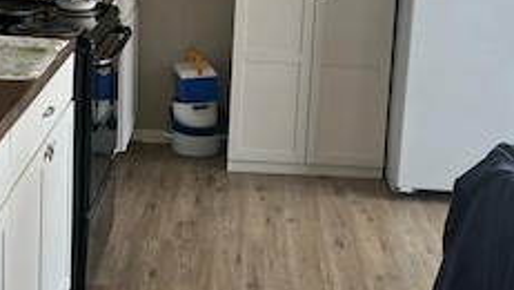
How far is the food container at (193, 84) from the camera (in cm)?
493.8
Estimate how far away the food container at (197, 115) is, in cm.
495.7
